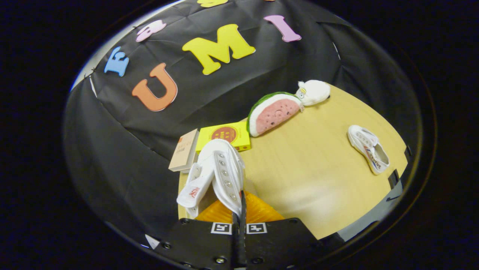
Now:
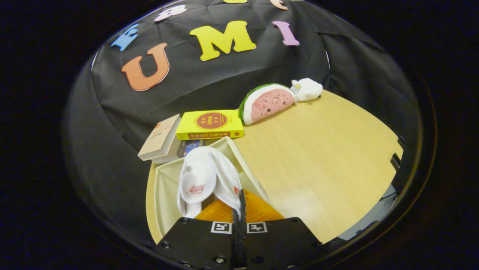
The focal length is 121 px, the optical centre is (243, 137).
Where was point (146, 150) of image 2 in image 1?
[174, 164]
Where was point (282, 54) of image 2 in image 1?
[285, 52]
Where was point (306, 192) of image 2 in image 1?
[291, 202]
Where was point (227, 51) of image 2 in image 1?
[227, 60]
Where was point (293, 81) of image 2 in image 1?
[300, 83]
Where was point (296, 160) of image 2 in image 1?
[291, 173]
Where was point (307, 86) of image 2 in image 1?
[312, 90]
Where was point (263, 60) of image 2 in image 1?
[266, 63]
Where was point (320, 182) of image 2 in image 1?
[305, 195]
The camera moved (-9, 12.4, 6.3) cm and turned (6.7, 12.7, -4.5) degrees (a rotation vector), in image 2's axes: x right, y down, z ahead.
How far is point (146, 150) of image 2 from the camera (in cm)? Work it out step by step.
In image 1: (174, 164)
Lens distortion: too large to triangulate
Depth ≈ 37.4 cm
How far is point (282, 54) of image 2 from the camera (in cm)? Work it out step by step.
In image 1: (285, 52)
Lens distortion: too large to triangulate
Depth ≈ 60.9 cm
